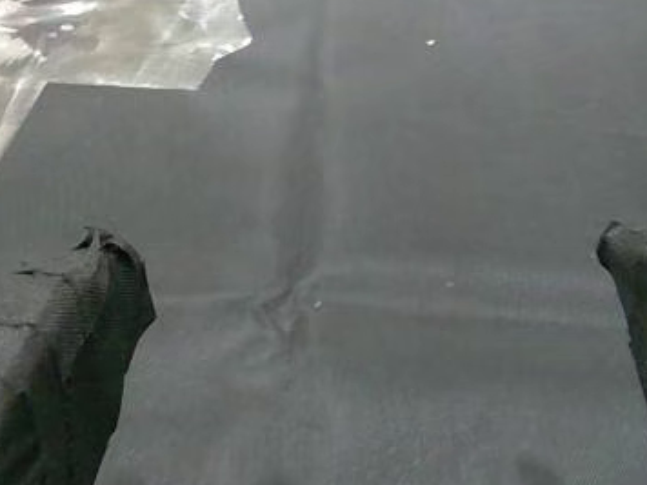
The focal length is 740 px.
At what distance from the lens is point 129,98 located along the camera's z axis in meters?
0.231

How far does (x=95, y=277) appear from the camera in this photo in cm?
8.5

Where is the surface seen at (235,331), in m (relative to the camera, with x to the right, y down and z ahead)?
(-0.020, 0.020, 0.173)

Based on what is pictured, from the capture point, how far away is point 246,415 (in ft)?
0.521

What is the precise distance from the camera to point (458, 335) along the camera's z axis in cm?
17.0

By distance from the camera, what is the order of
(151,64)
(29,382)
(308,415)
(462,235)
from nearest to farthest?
1. (29,382)
2. (308,415)
3. (462,235)
4. (151,64)

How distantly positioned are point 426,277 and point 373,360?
0.027 m

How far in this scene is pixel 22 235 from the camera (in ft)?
0.645

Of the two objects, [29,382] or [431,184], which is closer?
[29,382]

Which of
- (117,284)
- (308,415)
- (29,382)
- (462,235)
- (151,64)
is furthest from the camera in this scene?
(151,64)

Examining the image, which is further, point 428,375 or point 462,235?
point 462,235

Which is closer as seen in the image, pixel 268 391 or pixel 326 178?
pixel 268 391

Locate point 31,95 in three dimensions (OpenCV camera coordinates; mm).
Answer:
(-94, -48, 236)

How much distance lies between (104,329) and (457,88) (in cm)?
16.4

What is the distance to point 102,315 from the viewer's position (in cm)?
8.6

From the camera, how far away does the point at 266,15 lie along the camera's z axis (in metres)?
0.257

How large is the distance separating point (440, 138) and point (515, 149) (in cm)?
2.1

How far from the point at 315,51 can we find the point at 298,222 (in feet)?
0.242

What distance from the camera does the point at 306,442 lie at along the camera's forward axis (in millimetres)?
154

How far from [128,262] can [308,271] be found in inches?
3.59

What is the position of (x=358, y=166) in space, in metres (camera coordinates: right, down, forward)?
(0.010, -0.021, 0.206)

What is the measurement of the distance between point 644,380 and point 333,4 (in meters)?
0.195

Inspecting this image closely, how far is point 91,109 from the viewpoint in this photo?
22.9cm
